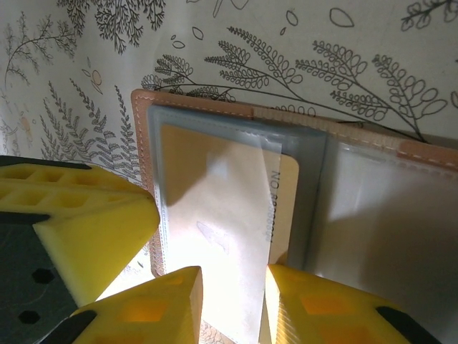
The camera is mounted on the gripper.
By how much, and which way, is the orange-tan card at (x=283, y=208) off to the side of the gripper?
14 mm right
